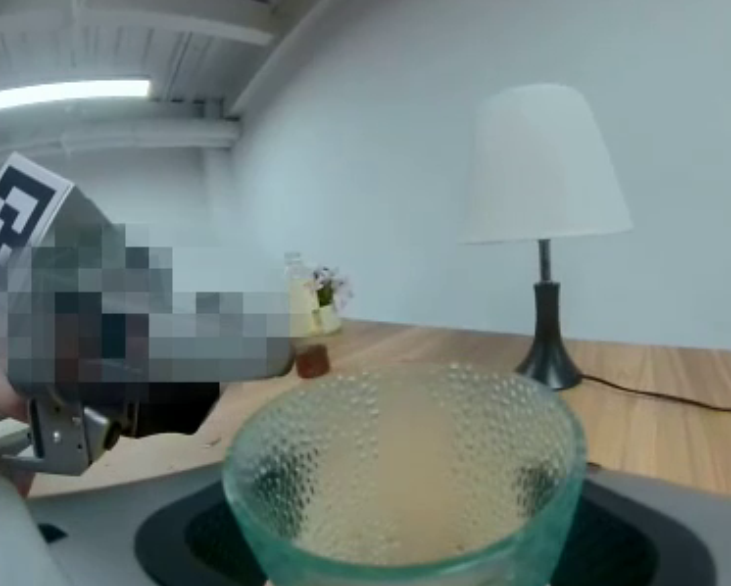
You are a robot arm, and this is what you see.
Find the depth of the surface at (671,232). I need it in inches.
About 25.1 in from the camera.
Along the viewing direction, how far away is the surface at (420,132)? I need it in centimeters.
It's 128.2 cm away.
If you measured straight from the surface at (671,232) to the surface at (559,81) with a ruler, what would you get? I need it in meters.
About 0.643 m.
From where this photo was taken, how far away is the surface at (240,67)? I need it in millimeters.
That's 2432 mm.
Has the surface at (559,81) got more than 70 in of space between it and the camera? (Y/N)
N.
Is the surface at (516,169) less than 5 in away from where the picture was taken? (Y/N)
N.
